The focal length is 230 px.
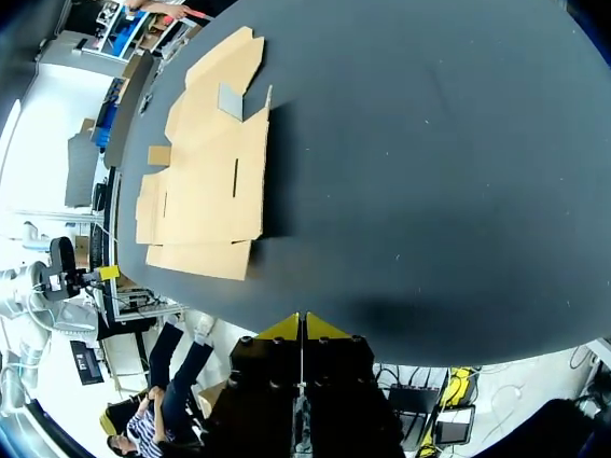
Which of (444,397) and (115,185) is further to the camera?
(115,185)

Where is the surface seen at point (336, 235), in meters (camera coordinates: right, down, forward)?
(0.023, 0.005, 0.167)

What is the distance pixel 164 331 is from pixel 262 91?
6.453 feet

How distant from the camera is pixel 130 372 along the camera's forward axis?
203.5 cm

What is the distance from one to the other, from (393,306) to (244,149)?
20.9cm

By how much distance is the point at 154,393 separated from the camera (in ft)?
3.640

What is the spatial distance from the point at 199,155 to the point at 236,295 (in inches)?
7.76

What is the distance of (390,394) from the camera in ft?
2.214

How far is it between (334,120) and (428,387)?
3.059ft

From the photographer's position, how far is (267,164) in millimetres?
209

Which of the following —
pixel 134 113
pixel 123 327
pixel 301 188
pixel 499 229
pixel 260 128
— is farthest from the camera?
pixel 134 113

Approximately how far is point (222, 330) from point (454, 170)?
1.561 meters

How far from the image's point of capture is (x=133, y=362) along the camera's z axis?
2.142 m

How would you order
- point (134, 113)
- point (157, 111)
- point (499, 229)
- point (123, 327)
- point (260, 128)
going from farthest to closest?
point (134, 113) → point (123, 327) → point (157, 111) → point (260, 128) → point (499, 229)

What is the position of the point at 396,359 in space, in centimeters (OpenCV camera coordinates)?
(6.5, 9.3, 13.5)

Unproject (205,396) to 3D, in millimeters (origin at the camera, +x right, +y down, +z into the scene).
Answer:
(-508, 838, 834)

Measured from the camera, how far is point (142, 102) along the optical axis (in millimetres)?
550

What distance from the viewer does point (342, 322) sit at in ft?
0.523

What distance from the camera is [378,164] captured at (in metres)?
0.153

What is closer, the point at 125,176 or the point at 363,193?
the point at 363,193

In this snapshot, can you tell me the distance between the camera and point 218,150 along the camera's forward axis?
0.258 meters

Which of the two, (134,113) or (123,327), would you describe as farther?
(134,113)

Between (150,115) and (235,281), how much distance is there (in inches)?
24.07
